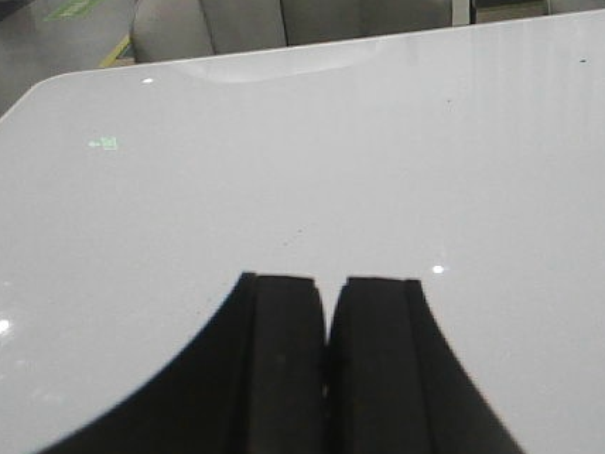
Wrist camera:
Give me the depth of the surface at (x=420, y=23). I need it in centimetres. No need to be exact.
103 cm
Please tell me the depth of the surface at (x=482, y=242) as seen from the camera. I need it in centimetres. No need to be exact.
44 cm
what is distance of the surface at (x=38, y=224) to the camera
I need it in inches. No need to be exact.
21 in
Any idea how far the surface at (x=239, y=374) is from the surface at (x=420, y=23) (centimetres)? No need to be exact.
101 cm
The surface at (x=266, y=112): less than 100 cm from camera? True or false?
True
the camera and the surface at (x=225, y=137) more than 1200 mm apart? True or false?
False
